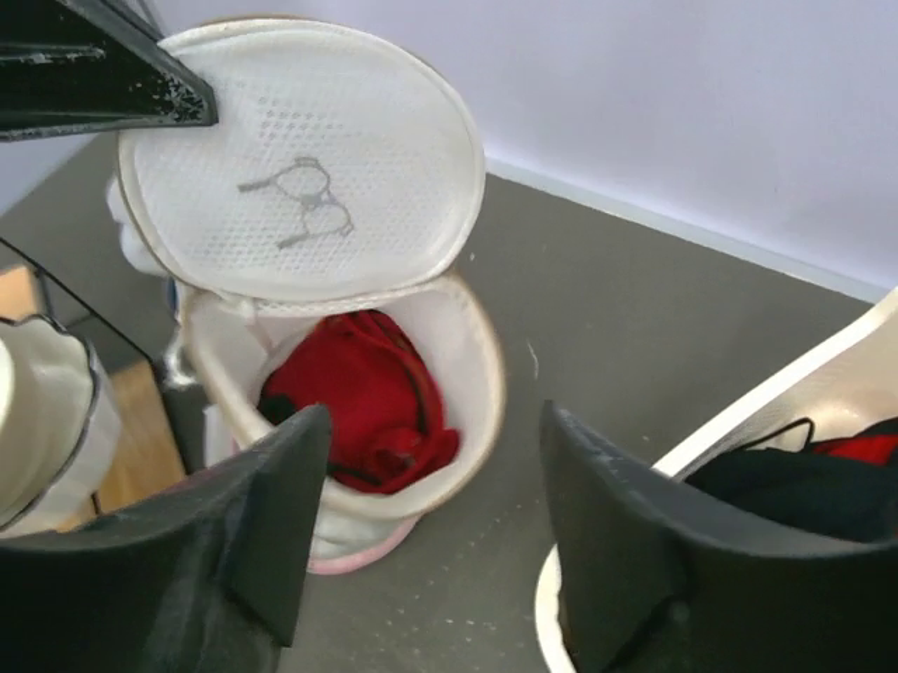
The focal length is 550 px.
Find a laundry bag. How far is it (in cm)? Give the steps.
Position in the image: (329, 196)
Opposite edges: (180, 336), (477, 216)
Span in the image = √((477 - 180)² + (336 - 216)²) = 320 px
Real span ≈ 15.5 cm
Depth = focal length × real span / span in the image = 550 × 15.5 / 320 = 26.6 cm
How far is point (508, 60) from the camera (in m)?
0.554
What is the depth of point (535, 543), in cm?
43.6
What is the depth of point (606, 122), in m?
0.555
